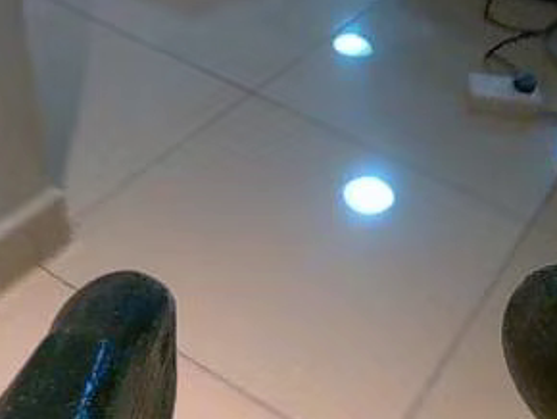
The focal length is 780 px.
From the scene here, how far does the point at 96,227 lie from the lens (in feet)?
3.524

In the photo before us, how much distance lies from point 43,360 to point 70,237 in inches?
39.58

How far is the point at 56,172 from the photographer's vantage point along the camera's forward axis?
115.3cm

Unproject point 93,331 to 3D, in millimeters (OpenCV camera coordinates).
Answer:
(-20, 13, 81)

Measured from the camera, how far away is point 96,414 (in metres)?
0.068

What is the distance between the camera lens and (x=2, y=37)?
2.770ft

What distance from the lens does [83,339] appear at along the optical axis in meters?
0.079

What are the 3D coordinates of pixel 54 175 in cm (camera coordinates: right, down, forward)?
(-32.8, -4.6, 114.6)

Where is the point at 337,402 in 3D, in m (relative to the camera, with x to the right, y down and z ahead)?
(0.069, 0.230, 0.902)

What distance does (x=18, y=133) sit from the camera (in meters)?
0.913

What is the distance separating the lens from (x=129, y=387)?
0.246 ft

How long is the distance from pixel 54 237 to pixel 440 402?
0.537 m

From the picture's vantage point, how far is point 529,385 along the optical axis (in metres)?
0.099

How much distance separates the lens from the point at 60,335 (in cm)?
8.1
